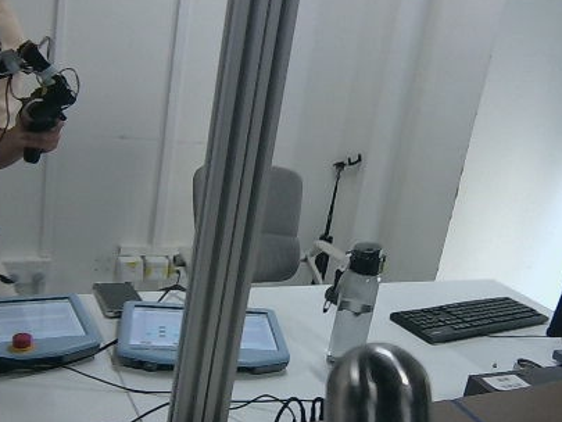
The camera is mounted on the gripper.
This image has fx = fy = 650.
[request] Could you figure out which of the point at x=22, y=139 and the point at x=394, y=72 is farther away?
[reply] the point at x=394, y=72
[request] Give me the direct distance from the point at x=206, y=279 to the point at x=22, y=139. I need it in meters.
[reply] approximately 0.91 metres
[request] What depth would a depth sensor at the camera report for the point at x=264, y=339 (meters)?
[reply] approximately 1.22 metres
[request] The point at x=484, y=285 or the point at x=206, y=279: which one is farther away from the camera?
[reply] the point at x=484, y=285
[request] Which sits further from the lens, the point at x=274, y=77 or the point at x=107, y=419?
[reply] the point at x=107, y=419
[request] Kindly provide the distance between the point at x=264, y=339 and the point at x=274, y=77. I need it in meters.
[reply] approximately 0.69 metres
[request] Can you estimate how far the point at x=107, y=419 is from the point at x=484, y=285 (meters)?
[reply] approximately 1.23 metres
